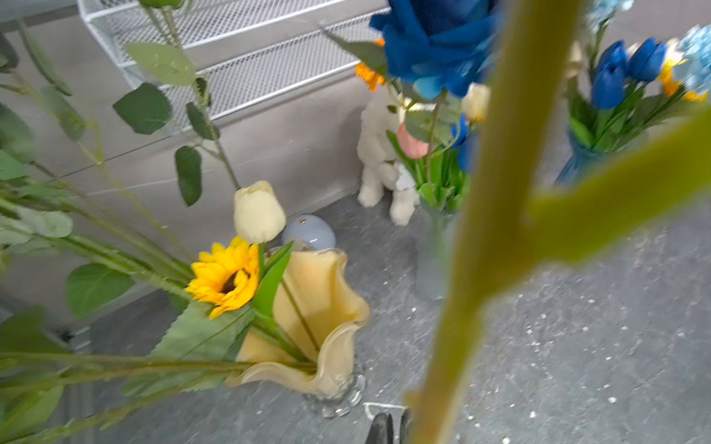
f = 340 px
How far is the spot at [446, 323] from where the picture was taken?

About 6.0 centimetres.

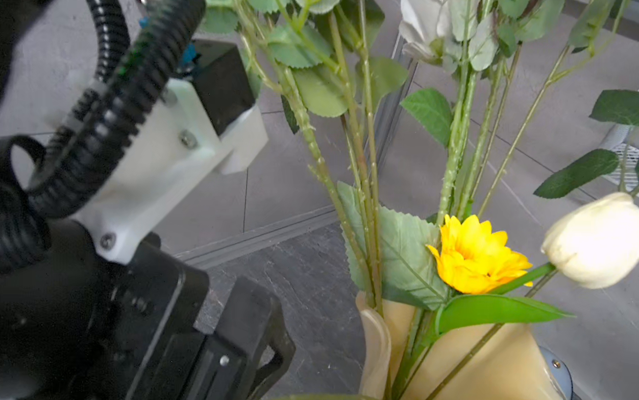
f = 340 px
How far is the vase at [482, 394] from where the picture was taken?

About 24.3 centimetres.

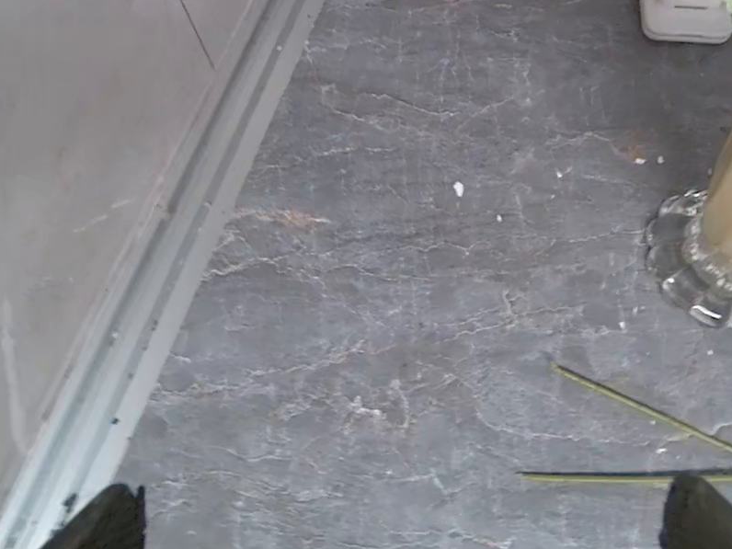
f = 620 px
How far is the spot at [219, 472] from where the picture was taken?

About 39.1 centimetres.

